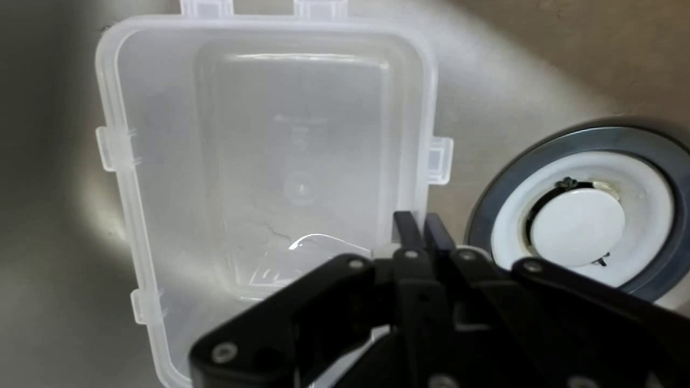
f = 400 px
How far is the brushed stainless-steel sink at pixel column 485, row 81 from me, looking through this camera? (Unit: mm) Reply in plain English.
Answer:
The range from the camera to the brushed stainless-steel sink at pixel column 485, row 81 is 261 millimetres.
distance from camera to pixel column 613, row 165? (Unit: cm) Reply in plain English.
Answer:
In camera coordinates, pixel column 613, row 165 has a depth of 30.8 centimetres.
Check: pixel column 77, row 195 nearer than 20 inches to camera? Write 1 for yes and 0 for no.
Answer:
1
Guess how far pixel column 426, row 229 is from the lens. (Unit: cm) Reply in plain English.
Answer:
From where the picture was taken, pixel column 426, row 229 is about 15.3 centimetres away.
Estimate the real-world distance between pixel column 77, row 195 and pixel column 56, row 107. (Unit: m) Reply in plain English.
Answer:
Measured point to point, pixel column 77, row 195 and pixel column 56, row 107 are 0.071 metres apart.
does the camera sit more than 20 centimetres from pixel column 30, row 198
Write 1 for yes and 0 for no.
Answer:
1
